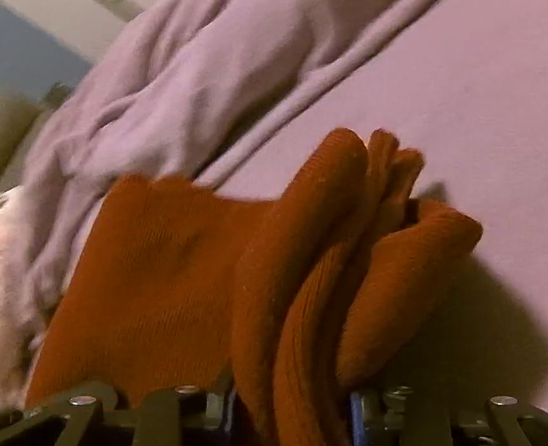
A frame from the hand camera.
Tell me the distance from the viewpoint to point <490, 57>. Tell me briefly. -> The z-distance from the camera to point <490, 57> is 26.9 centimeters.
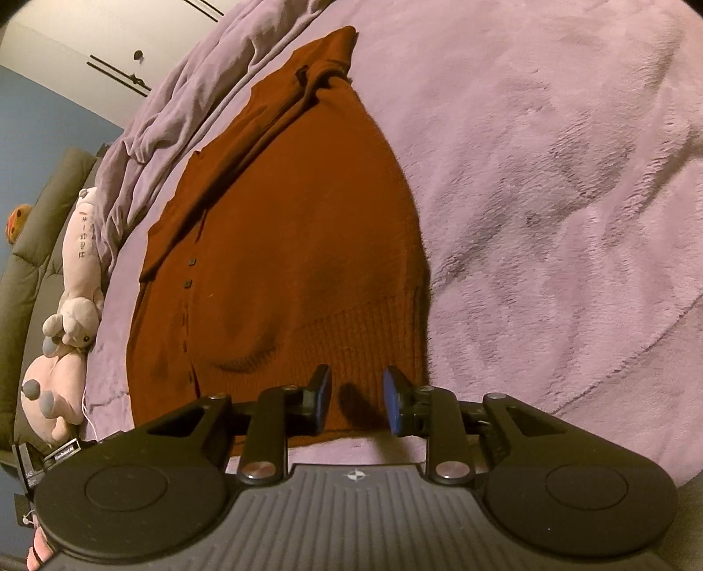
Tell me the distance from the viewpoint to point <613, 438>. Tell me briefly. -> The z-distance from the camera to point <613, 438> is 8.9 centimeters.
